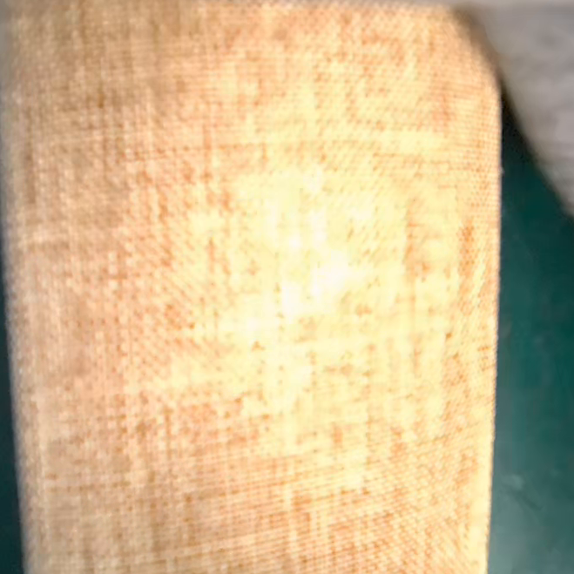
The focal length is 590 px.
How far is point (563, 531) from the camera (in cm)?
12.7
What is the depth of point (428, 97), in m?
0.07
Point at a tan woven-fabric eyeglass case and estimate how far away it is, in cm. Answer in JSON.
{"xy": [249, 167], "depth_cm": 6.0}
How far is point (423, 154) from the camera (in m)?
0.07
